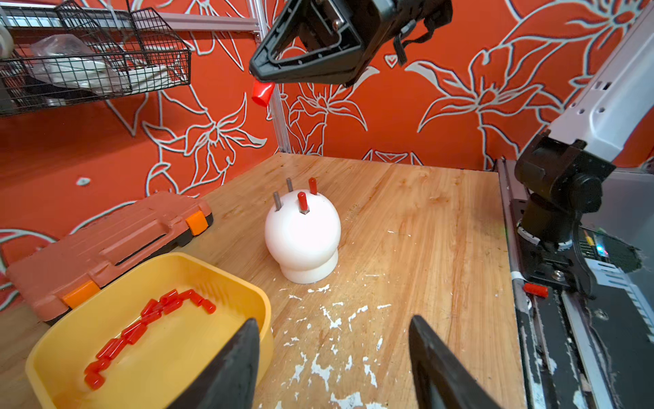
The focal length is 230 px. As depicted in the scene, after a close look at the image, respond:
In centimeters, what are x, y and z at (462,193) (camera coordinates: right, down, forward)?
(29.3, -1.0, 51.2)

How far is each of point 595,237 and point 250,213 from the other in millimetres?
622

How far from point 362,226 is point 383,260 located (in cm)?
9.4

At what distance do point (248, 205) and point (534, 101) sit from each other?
0.73 m

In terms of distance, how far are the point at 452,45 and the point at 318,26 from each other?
0.53 m

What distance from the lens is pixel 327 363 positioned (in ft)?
0.85

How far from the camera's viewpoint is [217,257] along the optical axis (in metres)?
0.43

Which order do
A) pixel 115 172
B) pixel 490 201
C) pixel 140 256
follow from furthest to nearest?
pixel 115 172 → pixel 490 201 → pixel 140 256

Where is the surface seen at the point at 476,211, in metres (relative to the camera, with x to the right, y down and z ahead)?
(0.287, 0.025, 0.455)

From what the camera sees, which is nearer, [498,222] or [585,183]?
[585,183]

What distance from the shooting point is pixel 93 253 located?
0.39 metres

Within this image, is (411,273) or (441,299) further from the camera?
(411,273)

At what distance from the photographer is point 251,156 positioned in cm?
86.0

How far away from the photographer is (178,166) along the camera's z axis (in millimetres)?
634

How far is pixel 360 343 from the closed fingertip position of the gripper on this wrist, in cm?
21.2

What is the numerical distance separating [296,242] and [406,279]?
6.77 inches

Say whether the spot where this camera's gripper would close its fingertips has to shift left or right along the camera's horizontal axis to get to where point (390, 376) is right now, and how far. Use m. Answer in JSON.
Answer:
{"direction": "right", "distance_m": 0.063}

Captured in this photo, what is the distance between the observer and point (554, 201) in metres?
0.30

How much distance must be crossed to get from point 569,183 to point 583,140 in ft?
0.16

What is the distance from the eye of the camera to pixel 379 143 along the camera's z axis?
776 mm

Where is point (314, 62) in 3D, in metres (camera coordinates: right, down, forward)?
(-0.012, -0.098, 0.177)

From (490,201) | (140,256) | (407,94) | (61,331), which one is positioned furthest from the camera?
(407,94)

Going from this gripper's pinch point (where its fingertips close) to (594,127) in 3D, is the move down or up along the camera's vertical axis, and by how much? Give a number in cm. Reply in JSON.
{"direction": "up", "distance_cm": 12.6}

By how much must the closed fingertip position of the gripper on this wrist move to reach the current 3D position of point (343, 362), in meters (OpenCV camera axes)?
(0.014, 0.123, 0.163)

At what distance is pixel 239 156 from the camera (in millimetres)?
812

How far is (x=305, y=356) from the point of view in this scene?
0.878ft

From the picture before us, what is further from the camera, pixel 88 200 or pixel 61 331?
pixel 88 200
